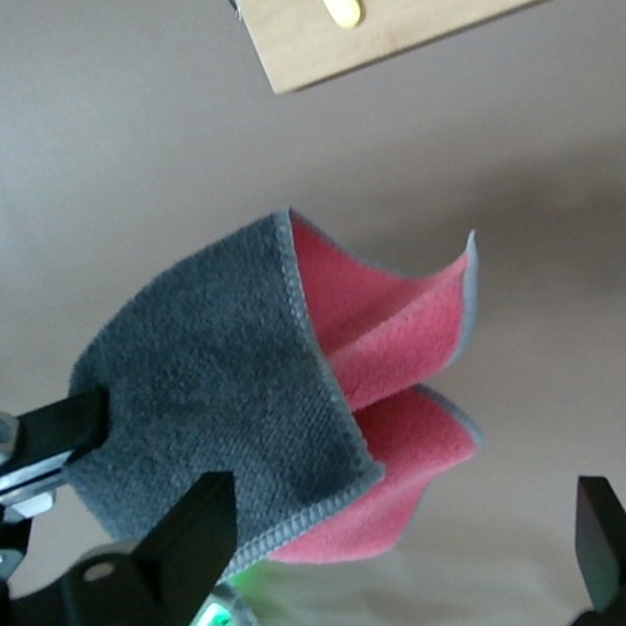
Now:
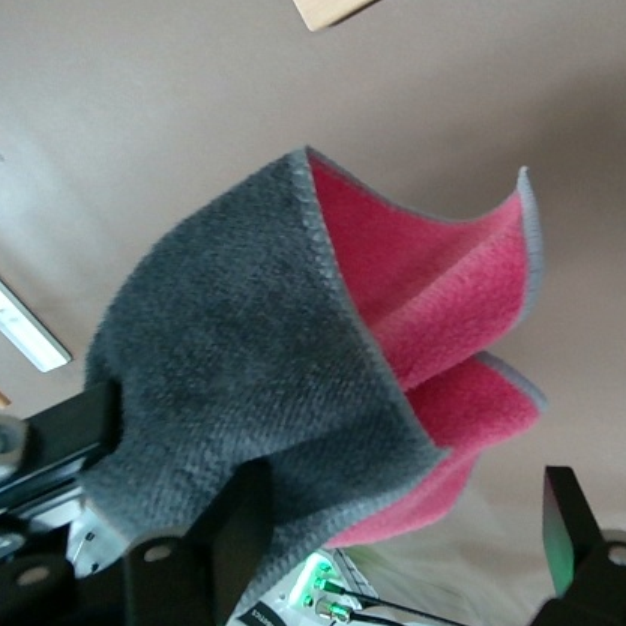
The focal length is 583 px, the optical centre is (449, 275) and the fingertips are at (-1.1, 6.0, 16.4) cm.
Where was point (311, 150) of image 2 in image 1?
[293, 212]
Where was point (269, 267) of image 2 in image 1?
[249, 304]
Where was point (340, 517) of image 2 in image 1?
[295, 519]
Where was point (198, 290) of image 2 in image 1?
[188, 318]
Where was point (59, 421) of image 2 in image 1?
[46, 420]
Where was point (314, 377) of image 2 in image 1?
[277, 395]
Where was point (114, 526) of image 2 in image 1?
[90, 509]
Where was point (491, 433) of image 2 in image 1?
[429, 458]
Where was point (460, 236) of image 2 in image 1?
[411, 287]
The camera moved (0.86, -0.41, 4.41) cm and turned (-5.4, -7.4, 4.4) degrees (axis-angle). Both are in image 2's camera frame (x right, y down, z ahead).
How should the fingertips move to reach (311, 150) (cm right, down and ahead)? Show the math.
Same point in image 1: (293, 212)
Lens distortion: small
With the camera's turn undone = (293, 212) rotated by (5.4, 7.4, -4.4) degrees = (363, 167)
Disparity in x = 363 − 311 = 52 px
Pixels from centre = 363 − 449 = -86 px
Depth = (focal length × move right − pixels from centre × move ahead) ÷ disparity = (583 × 0.86 − (-86) × 4.41) ÷ 52 = (501.38 − (-379.26)) ÷ 52 = 880.64 ÷ 52 = 16.9 cm
Right of the camera = (x − centre x) × depth ÷ focal length = (311 − 449) × 16.9 ÷ 583 = -4.0 cm
Down from the camera = (y − centre y) × depth ÷ focal length = (150 − 275) × 16.9 ÷ 583 = -3.6 cm
Offset = (right, down, depth) − fingertips = (-4.0, -3.6, 16.9) − (-1.1, 6.0, 16.4) = (-2.9, -9.6, 0.5) cm
Between the fingers? no
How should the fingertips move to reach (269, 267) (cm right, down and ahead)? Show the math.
Same point in image 1: (249, 304)
Lens distortion: small
With the camera's turn undone = (249, 304) rotated by (5.4, 7.4, -4.4) degrees = (331, 261)
Disparity in x = 331 − 269 = 62 px
Pixels from centre = 331 − 449 = -118 px
Depth = (focal length × move right − pixels from centre × move ahead) ÷ disparity = (583 × 0.86 − (-118) × 4.41) ÷ 62 = (501.38 − (-520.38)) ÷ 62 = 1021.76 ÷ 62 = 16.5 cm
Right of the camera = (x − centre x) × depth ÷ focal length = (269 − 449) × 16.5 ÷ 583 = -5.1 cm
Down from the camera = (y − centre y) × depth ÷ focal length = (267 − 275) × 16.5 ÷ 583 = -0.2 cm
Offset = (right, down, depth) − fingertips = (-5.1, -0.2, 16.5) − (-1.1, 6.0, 16.4) = (-4.0, -6.2, 0.1) cm
Between the fingers? no
